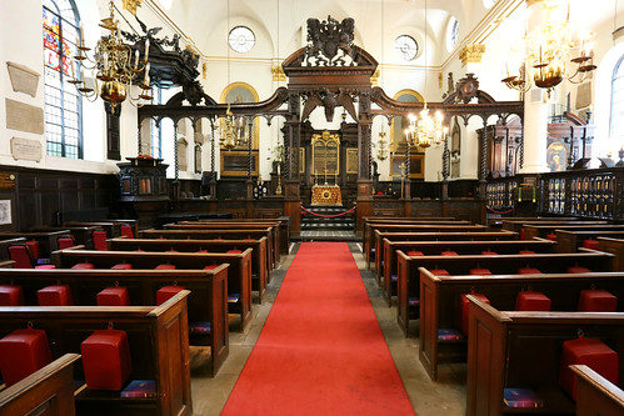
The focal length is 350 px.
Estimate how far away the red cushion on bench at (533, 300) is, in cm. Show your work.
Edge pixels: (516, 301), (551, 301)
True span ≈ 29.0 cm
Span in the image = 551 − 516 = 35 px
Depth = focal length × true span ÷ span in the image = 350 × 29.0 ÷ 35 = 290.0 cm
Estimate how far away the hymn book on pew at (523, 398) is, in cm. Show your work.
Edge pixels: (503, 401), (543, 401)
True span ≈ 24.7 cm
Span in the image = 543 − 503 = 40 px
Depth = focal length × true span ÷ span in the image = 350 × 24.7 ÷ 40 = 216.1 cm
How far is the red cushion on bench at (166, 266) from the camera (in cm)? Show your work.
Edge pixels: (155, 267), (175, 267)
True span ≈ 22.9 cm
Span in the image = 175 − 155 = 20 px
Depth = focal length × true span ÷ span in the image = 350 × 22.9 ÷ 20 = 400.7 cm
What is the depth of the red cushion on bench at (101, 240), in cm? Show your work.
Edge pixels: (100, 229), (100, 250)
True span ≈ 38.8 cm
Span in the image = 250 − 229 = 21 px
Depth = focal length × true span ÷ span in the image = 350 × 38.8 ÷ 21 = 646.7 cm
